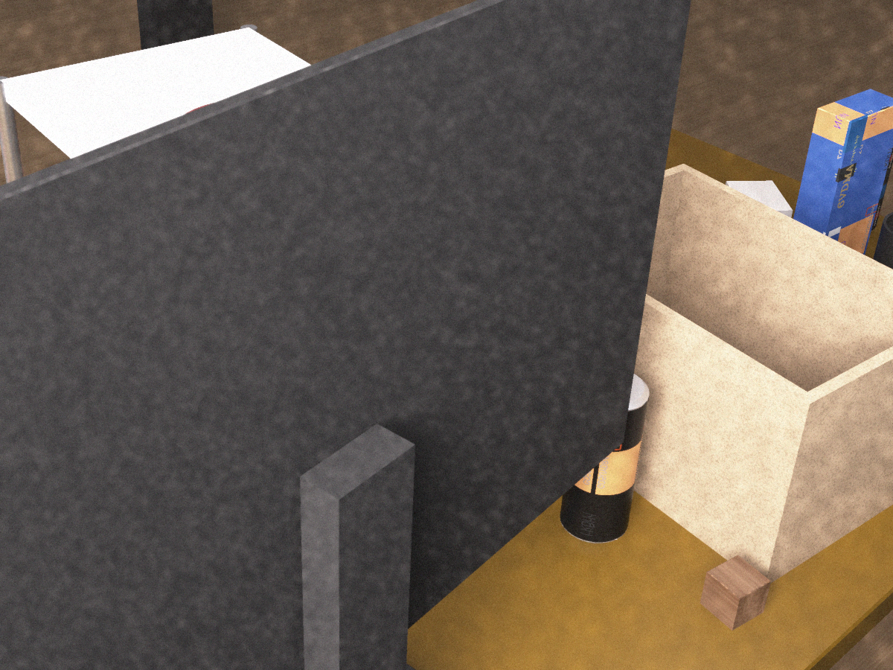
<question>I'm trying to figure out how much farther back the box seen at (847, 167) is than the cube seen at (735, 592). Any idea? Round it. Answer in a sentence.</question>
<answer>The camera's distance to the box seen at (847, 167) is greater than its distance to the cube seen at (735, 592) by 1 ft.</answer>
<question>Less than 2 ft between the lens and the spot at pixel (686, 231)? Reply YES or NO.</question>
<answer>NO</answer>
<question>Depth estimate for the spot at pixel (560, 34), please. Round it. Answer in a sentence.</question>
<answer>From the lens, the spot at pixel (560, 34) is about 2 ft away.</answer>
